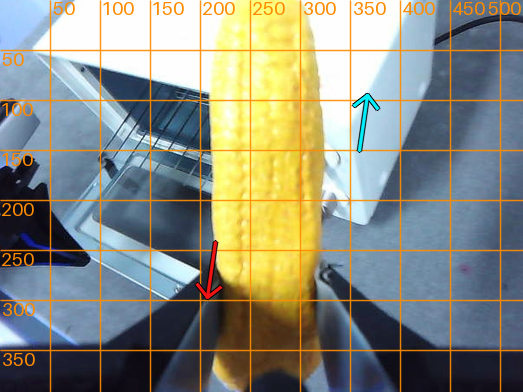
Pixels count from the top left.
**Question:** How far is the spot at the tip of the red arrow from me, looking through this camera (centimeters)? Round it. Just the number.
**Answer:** 10

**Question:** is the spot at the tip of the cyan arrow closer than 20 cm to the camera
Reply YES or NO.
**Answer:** NO.

